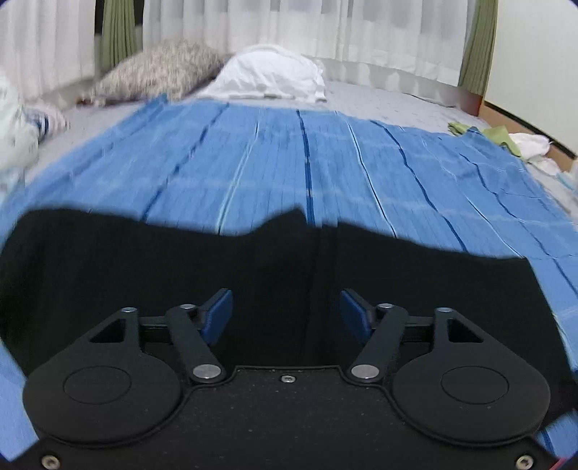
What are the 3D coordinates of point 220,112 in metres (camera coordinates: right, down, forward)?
(-0.166, -0.291, 0.622)

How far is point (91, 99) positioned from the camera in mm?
976

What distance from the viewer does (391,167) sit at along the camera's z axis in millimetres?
456

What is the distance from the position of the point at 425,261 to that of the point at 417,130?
0.56m

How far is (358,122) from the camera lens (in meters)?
0.61

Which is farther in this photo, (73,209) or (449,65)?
(449,65)

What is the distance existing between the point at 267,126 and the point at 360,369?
22.00 inches

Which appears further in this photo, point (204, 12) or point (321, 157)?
point (204, 12)

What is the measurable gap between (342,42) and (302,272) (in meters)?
1.50

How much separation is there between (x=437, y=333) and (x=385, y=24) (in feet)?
5.48

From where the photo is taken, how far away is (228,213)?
314mm

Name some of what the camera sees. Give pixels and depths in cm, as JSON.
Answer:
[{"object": "speckled pillow", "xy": [155, 72], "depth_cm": 82.2}, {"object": "white pillow", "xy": [271, 76], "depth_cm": 87.6}, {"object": "blue checked blanket", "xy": [289, 163], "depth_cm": 43.5}]

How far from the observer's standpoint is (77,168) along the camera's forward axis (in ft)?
1.25

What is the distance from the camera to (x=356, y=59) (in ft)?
4.28

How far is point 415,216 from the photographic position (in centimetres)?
34.4

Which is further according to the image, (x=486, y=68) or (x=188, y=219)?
(x=486, y=68)

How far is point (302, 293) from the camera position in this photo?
0.21m

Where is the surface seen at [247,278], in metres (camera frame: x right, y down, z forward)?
(-0.033, 0.042, 0.223)
